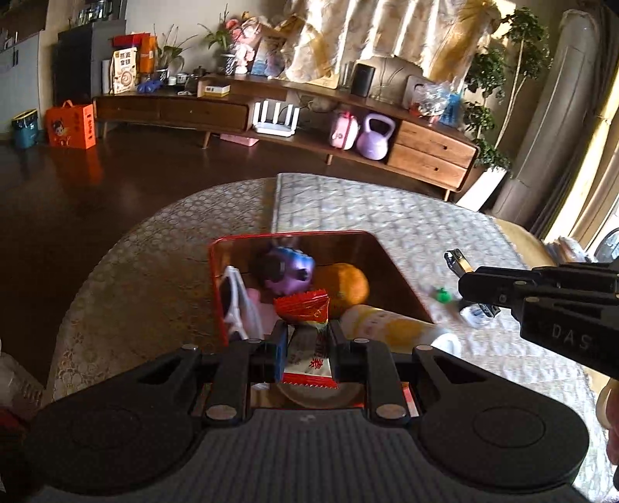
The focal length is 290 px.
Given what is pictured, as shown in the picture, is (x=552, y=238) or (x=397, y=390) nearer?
(x=397, y=390)

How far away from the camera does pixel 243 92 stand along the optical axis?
1484 mm

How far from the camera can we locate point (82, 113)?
1.275 m

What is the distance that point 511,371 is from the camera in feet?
0.936

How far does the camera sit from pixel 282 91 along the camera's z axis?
59.28 inches

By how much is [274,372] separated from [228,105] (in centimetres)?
166.8

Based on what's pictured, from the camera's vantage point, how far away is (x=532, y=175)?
1.399 m

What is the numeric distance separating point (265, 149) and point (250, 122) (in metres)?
0.295

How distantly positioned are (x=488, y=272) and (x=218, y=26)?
6.690 ft

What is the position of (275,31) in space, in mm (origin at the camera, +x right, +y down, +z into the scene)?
(-184, -1352, 1336)

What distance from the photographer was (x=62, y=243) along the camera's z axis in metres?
0.906

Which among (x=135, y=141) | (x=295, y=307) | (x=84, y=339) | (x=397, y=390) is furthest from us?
(x=135, y=141)

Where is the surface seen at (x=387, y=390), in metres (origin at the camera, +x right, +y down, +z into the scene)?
(0.022, 0.036, 0.070)

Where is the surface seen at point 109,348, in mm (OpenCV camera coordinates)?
(-188, 86, 220)

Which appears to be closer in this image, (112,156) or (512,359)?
(512,359)

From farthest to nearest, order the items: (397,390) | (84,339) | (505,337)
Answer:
1. (505,337)
2. (84,339)
3. (397,390)

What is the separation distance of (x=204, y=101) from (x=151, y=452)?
68.93 inches

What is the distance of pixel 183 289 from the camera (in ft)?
0.964

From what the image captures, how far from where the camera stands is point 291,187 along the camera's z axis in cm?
47.2

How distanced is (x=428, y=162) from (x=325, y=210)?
4.524 ft

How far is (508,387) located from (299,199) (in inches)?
16.41

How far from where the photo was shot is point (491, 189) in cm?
162.2

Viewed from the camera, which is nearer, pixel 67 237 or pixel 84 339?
pixel 84 339
